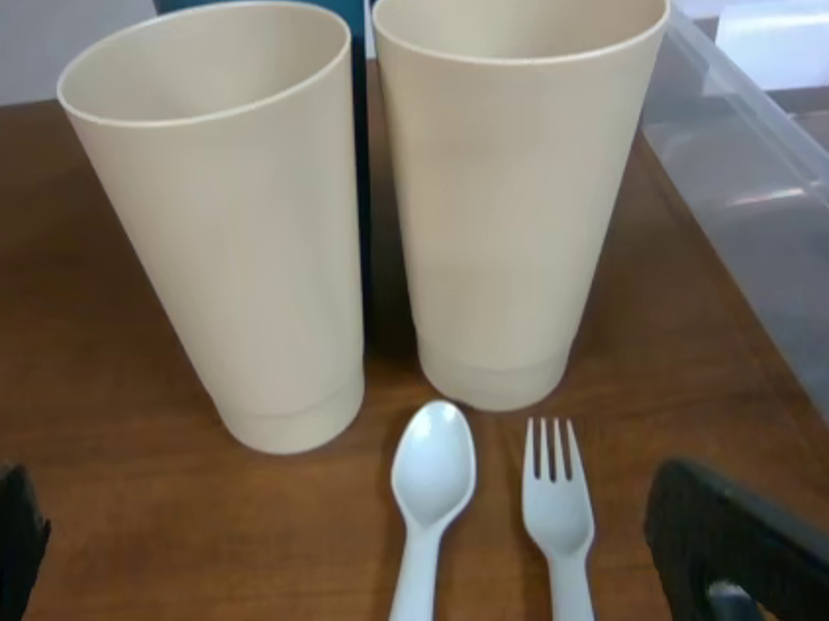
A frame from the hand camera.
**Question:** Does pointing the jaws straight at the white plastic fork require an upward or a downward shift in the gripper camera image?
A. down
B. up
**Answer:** A

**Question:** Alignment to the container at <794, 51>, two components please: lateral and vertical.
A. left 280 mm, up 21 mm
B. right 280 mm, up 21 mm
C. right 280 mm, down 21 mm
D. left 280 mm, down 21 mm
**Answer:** B

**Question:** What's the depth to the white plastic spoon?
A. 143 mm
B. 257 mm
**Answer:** B

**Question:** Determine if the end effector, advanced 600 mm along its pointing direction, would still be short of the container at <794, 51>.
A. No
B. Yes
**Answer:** A

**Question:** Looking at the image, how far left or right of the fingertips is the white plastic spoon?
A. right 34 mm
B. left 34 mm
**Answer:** A

